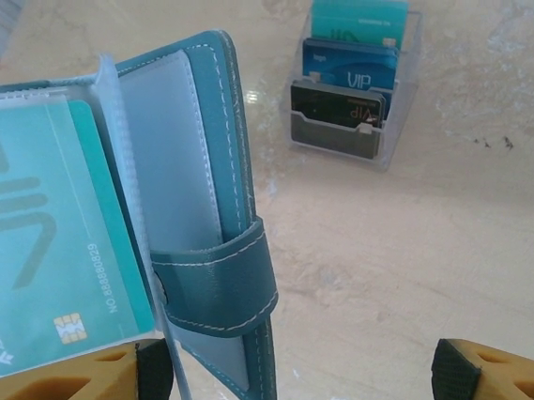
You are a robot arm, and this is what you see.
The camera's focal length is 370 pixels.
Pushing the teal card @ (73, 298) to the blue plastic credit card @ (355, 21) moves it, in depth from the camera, farther
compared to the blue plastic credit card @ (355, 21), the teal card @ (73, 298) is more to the left in this shot.
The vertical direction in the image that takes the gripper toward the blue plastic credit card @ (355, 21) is up.
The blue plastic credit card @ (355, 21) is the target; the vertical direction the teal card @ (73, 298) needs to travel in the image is up.
